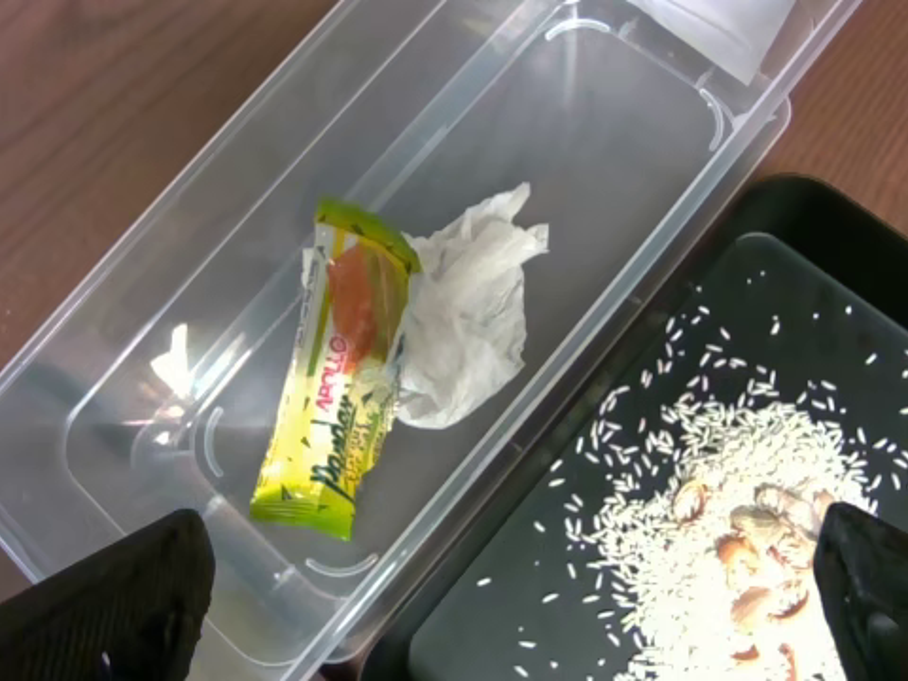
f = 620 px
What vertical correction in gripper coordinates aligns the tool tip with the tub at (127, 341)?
Down by 2.1 centimetres.
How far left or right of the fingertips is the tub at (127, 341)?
Left by 13.5 centimetres.
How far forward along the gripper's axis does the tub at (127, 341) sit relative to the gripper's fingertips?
12.6 centimetres.
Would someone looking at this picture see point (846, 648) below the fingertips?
Yes.
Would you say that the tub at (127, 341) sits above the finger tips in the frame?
Yes.
